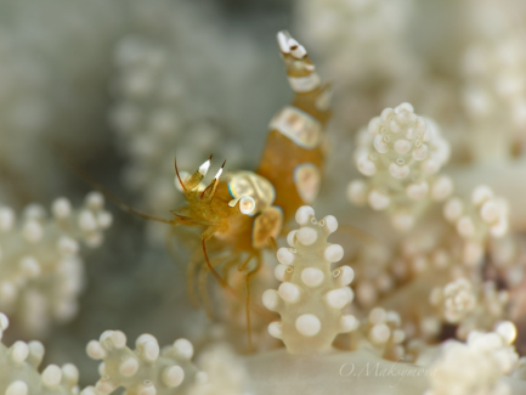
(1) What's the range from the camera to the sexy shrimp at pixel <259, 192>?
A. 2 cm
B. 3 cm
Solution: B
